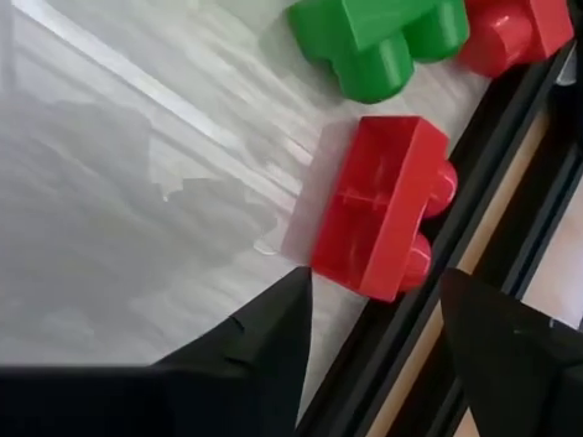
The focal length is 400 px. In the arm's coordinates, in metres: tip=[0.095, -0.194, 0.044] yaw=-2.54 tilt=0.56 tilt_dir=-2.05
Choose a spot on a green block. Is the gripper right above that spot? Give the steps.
Green block: pixel (371, 45)
Where the gripper would land: (295, 253)
Offset right in the image ≈ 0.012 m
Offset up in the image ≈ 0.073 m
Image right, in the arm's axes = (cos(yaw), sin(yaw)) = (cos(-2.54), sin(-2.54)) = (-0.824, -0.566)
Image up, in the arm's axes = (-sin(yaw), cos(yaw)) = (0.566, -0.824)
Move = offset right × image right + offset up × image up = 0.012 × (-0.824, -0.566) + 0.073 × (0.566, -0.824) = (0.031, -0.067) m
Target = tip + move = (0.095, -0.194) + (0.031, -0.067) = (0.126, -0.261) m
Distance to move = √(0.031² + (-0.067)²) = 0.074 m
Lined up (within 0.02 m)? 0.074 ≥ 0.02, so no
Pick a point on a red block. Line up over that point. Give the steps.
Red block: pixel (386, 203)
Where the gripper would land: (295, 253)
Offset right in the image ≈ 0.022 m
Offset up in the image ≈ 0.021 m
Image right, in the arm's axes = (cos(yaw), sin(yaw)) = (cos(-2.54), sin(-2.54)) = (-0.824, -0.566)
Image up, in the arm's axes = (-sin(yaw), cos(yaw)) = (0.566, -0.824)
Move = offset right × image right + offset up × image up = 0.022 × (-0.824, -0.566) + 0.021 × (0.566, -0.824) = (-0.006, -0.030) m
Target = tip + move = (0.095, -0.194) + (-0.006, -0.030) = (0.089, -0.224) m
Distance to move = √((-0.006)² + (-0.030)²) = 0.031 m
Lined up to begin with (within 0.02 m)? 0.031 ≥ 0.02, so no
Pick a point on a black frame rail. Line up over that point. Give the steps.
Black frame rail: pixel (489, 186)
Where the gripper would land: (295, 253)
Offset right in the image ≈ 0.094 m
Offset up in the image ≈ 0.027 m
Image right, in the arm's axes = (cos(yaw), sin(yaw)) = (cos(-2.54), sin(-2.54)) = (-0.824, -0.566)
Image up, in the arm's axes = (-sin(yaw), cos(yaw)) = (0.566, -0.824)
Move = offset right × image right + offset up × image up = 0.094 × (-0.824, -0.566) + 0.027 × (0.566, -0.824) = (-0.062, -0.075) m
Target = tip + move = (0.095, -0.194) + (-0.062, -0.075) = (0.033, -0.269) m
Distance to move = √((-0.062)² + (-0.075)²) = 0.097 m
Lined up to begin with (within 0.02 m)? 0.097 ≥ 0.02, so no
